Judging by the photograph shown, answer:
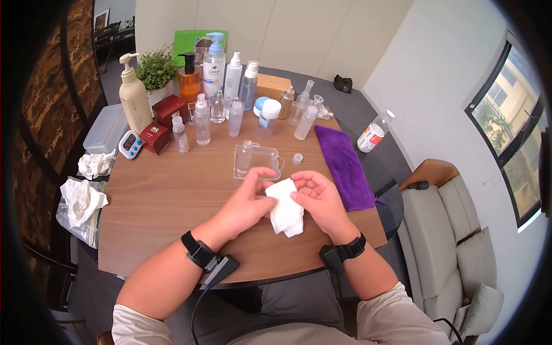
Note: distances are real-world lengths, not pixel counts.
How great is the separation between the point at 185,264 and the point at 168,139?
1.064 ft

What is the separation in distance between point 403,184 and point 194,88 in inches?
47.60

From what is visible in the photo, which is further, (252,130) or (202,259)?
(252,130)

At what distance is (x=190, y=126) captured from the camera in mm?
451

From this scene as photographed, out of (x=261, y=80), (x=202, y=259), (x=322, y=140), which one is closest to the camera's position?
(x=202, y=259)

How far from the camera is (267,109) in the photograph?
430 millimetres

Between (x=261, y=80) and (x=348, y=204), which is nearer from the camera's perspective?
(x=348, y=204)

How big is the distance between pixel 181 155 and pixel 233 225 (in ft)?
0.818

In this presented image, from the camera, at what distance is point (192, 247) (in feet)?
0.757

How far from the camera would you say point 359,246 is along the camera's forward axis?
0.312 m

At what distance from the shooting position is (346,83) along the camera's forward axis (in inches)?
96.32

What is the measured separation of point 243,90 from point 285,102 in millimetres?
136

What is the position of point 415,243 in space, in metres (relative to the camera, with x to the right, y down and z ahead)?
(0.860, 0.463, 0.846)

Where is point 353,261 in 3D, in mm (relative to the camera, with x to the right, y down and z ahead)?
(144, 181, 309)

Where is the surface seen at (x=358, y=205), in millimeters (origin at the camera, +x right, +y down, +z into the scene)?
(206, 90, 450)

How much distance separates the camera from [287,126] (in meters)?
0.552

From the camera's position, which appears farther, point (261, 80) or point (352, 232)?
point (261, 80)

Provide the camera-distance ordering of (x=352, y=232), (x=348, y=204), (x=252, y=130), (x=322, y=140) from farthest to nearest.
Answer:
(x=322, y=140) > (x=252, y=130) > (x=348, y=204) > (x=352, y=232)

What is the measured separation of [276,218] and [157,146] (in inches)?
13.33

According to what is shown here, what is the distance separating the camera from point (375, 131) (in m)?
0.559

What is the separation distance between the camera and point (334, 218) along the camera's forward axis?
1.020 feet

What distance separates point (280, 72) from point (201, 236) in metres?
2.298

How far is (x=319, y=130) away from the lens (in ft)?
1.896
